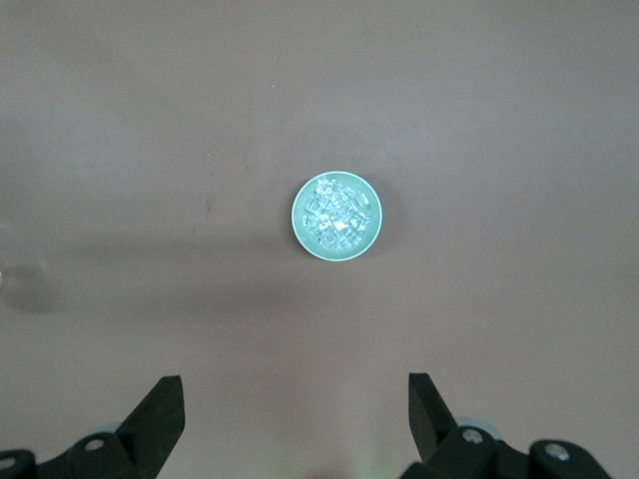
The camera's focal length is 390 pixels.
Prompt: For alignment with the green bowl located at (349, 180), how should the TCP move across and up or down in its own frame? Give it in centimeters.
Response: Shift 5.7 cm right and 10.2 cm up.

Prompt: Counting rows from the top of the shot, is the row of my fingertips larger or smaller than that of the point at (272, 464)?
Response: The row number is smaller for the fingertips.

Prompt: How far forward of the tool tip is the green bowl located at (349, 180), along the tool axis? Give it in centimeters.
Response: About 43.4 cm, forward only.

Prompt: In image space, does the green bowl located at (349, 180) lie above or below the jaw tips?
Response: The green bowl located at (349, 180) appears above the jaw tips in the photo.

